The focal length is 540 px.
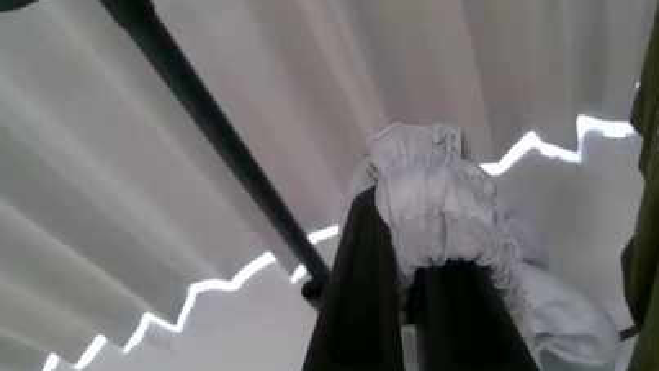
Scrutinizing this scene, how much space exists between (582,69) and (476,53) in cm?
31.6

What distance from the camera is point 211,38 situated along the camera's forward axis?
1042mm

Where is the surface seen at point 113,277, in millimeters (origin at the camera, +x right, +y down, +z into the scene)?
(-567, 243, 1406)

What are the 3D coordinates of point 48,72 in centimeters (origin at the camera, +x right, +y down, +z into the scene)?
(-51.3, -20.5, 99.7)

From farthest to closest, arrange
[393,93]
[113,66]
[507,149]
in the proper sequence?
[507,149] > [393,93] > [113,66]

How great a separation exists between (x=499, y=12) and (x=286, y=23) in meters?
0.450

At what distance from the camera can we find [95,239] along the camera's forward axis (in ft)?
4.345

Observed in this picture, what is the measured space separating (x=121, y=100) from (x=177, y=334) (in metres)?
0.754

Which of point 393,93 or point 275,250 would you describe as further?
point 275,250

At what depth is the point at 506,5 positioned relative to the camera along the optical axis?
3.663ft

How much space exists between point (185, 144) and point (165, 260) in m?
0.431

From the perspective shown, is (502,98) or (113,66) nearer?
(113,66)

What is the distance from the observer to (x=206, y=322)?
4.977 ft

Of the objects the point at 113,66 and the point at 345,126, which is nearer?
the point at 113,66

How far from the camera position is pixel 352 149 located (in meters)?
1.331

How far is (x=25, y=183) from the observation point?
3.796 ft

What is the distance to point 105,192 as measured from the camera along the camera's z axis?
1.242 metres

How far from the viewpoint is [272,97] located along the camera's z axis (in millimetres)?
1177

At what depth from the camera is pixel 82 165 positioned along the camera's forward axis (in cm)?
117.0

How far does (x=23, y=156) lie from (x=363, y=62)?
73.1 cm

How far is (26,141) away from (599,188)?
1.330 meters

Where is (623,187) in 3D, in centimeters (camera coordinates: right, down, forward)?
(74.8, 0.4, 131.4)

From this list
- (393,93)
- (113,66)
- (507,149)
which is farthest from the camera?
(507,149)
